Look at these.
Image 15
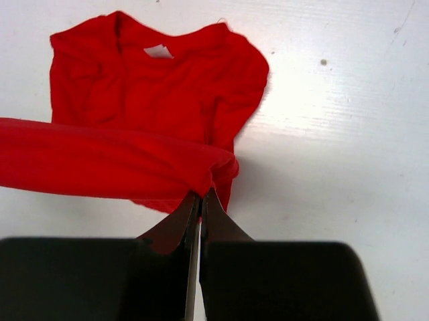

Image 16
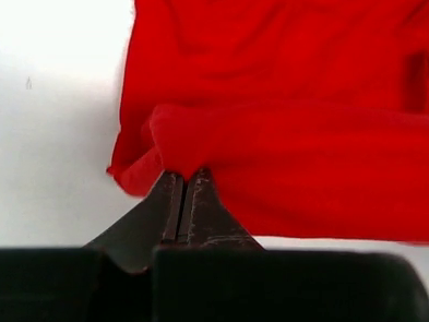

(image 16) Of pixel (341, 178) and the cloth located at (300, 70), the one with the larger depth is the cloth located at (300, 70).
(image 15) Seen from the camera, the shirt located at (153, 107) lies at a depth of 0.32 meters.
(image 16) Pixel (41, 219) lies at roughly 0.31 meters from the camera.
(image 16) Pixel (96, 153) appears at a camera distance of 0.30 meters.
